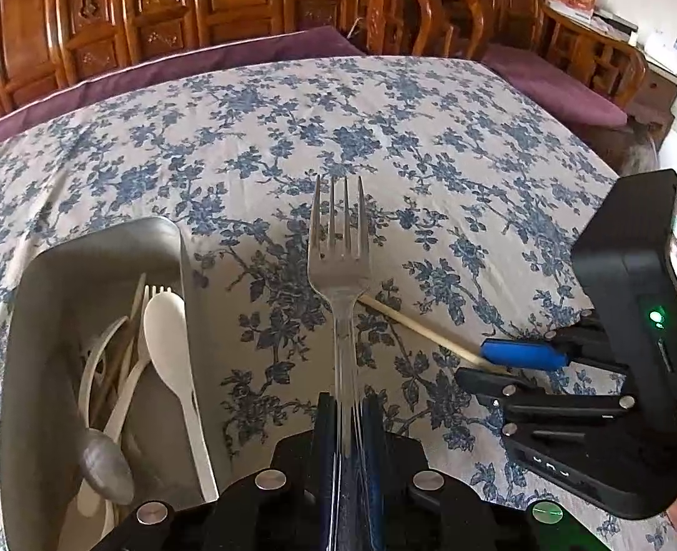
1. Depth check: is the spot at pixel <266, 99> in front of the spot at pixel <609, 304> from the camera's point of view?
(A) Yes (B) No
B
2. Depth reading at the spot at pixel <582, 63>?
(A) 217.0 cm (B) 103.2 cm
B
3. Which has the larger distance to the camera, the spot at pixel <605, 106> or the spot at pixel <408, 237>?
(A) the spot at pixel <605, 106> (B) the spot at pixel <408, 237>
A
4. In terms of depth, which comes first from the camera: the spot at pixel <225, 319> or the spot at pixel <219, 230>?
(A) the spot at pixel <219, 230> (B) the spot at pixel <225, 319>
B
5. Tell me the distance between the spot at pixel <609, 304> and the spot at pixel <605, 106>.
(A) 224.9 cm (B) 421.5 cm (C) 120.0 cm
C
